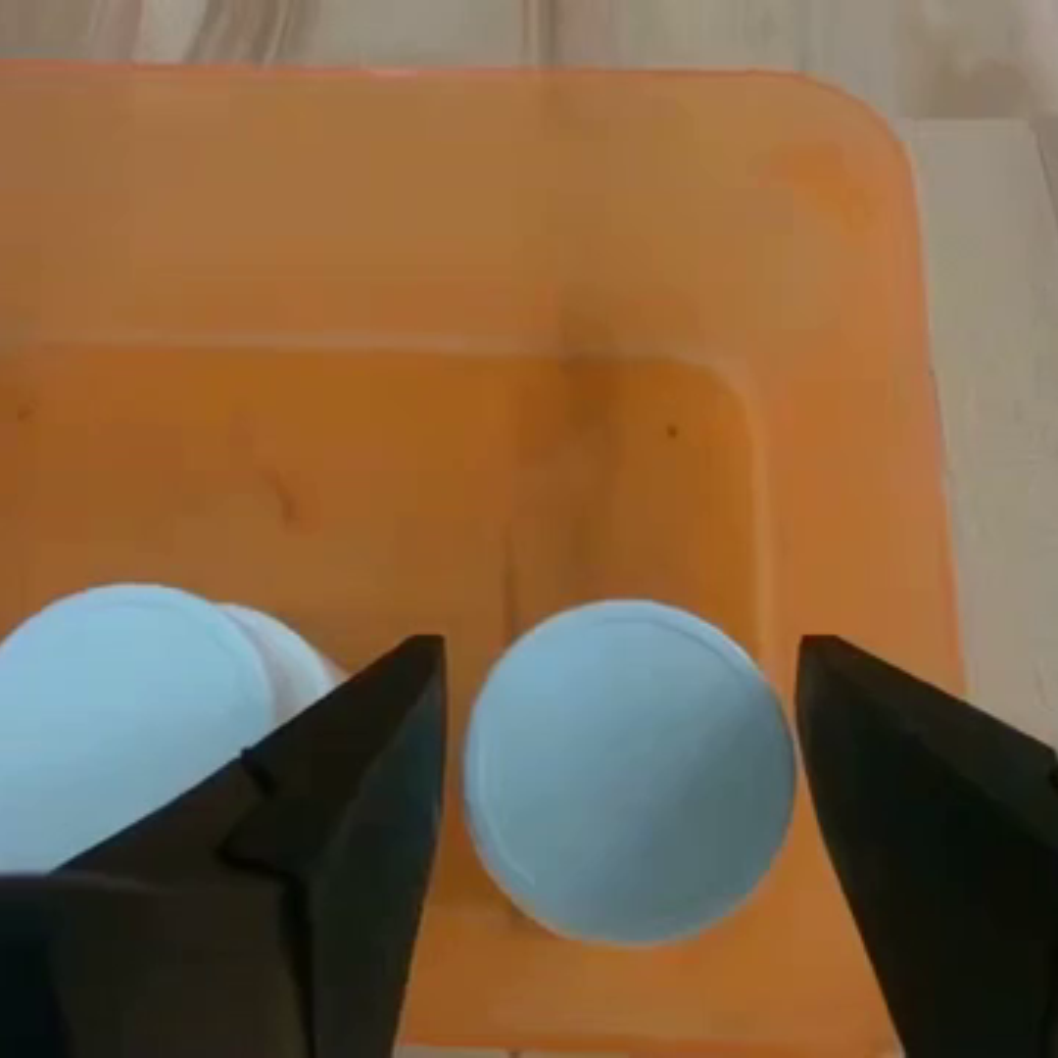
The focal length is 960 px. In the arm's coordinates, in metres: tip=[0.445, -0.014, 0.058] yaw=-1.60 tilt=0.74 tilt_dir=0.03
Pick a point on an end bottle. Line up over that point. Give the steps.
End bottle: at (627, 768)
Spot straight below the gripper: (643, 690)
Gap right in the image ≈ -0.003 m
Gap up in the image ≈ -0.010 m
Image right, in the arm's axes = (cos(yaw), sin(yaw)) = (cos(-1.60), sin(-1.60)) = (-0.029, -1.000)
Image up, in the arm's axes = (-sin(yaw), cos(yaw)) = (1.000, -0.029)
Move = gap right × image right + gap up × image up = -0.003 × (-0.029, -1.000) + (-0.010) × (1.000, -0.029) = (-0.010, 0.003) m
Goal = tip + move = (0.445, -0.014) + (-0.010, 0.003) = (0.435, -0.011) m
Length of the move = √((-0.010)² + 0.003²) = 0.010 m
Already lined up (within 0.02 m)? 0.010 < 0.02, so yes
